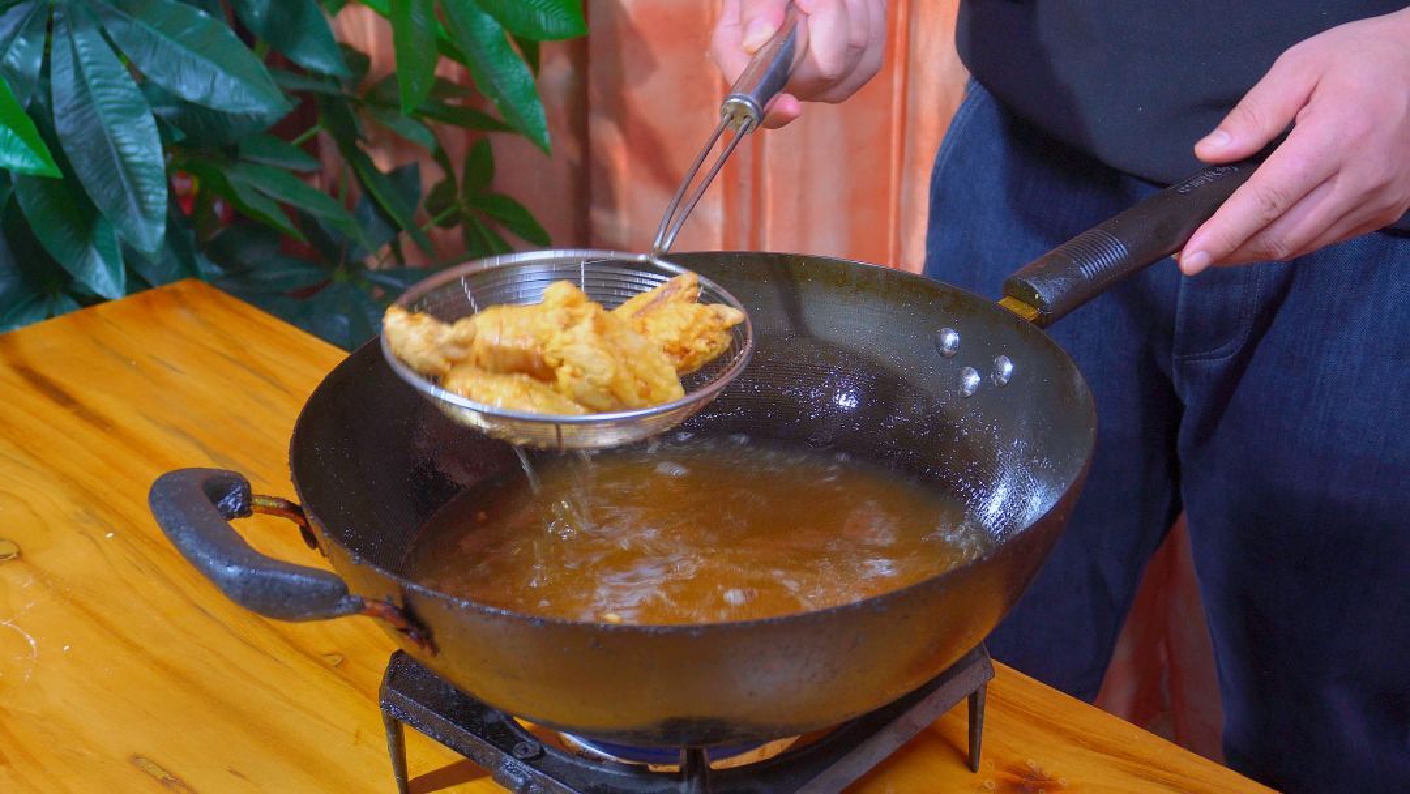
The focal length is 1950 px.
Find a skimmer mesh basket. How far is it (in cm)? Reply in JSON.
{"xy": [599, 287], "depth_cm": 99.7}
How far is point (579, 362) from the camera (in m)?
0.842
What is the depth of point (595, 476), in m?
0.948
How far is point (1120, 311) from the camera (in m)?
1.082
